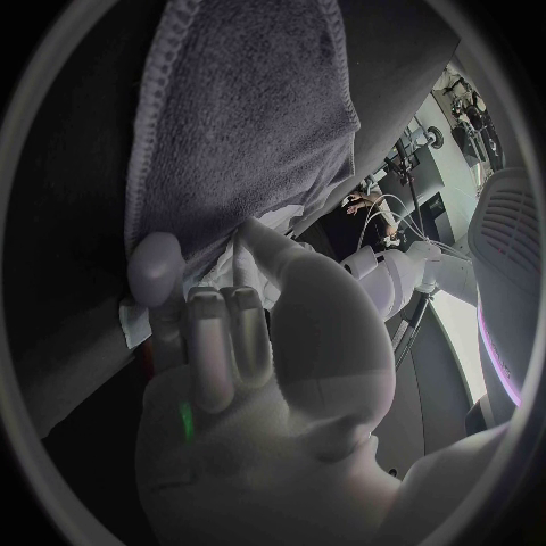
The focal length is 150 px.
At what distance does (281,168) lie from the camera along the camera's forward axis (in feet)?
0.287

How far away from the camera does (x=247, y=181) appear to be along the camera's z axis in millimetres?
77

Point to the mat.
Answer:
(239, 114)

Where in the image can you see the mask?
(223,274)

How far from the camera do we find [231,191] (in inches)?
2.96
